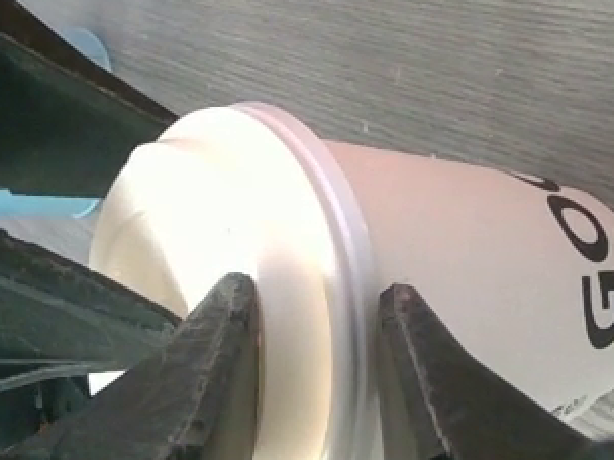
depth to point 110,166 ... 204 mm
straight-line distance point 427,55 to point 461,168 ... 82 mm
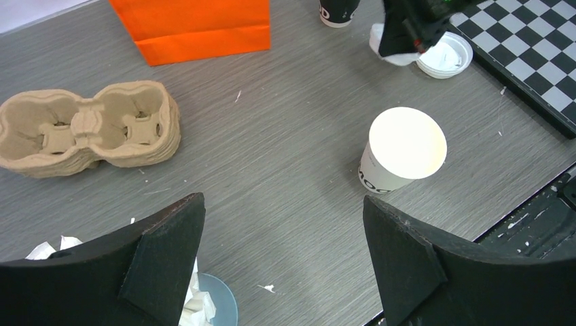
depth to point 356,84 ... 490 mm
straight-line distance point 534,248 to point 77,186 ... 644 mm
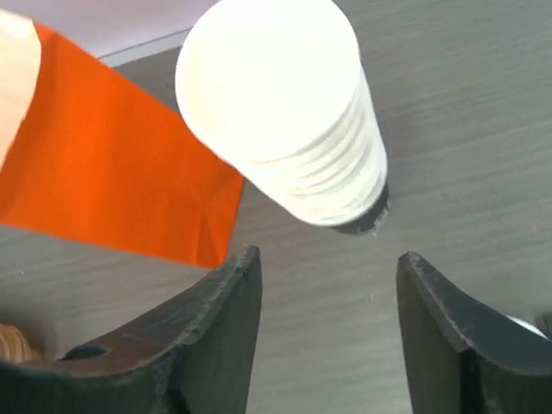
depth to point 473,120 ... 450 mm
straight-line distance point 473,120 to point 44,298 ... 478 mm
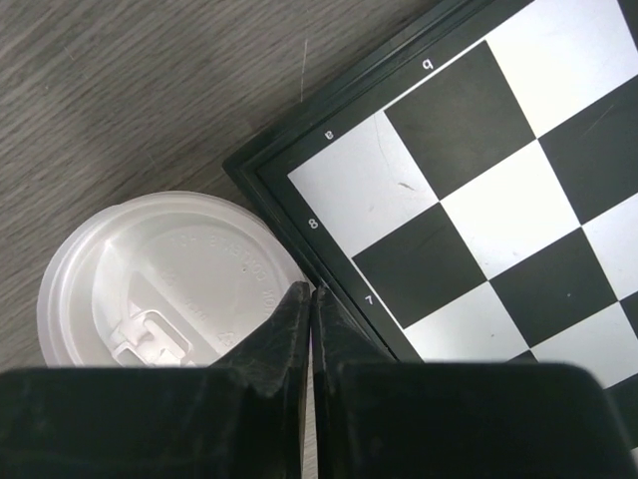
depth to point 561,257 ... 150 mm
straight-line distance point 561,257 to point 547,356 ... 41 mm
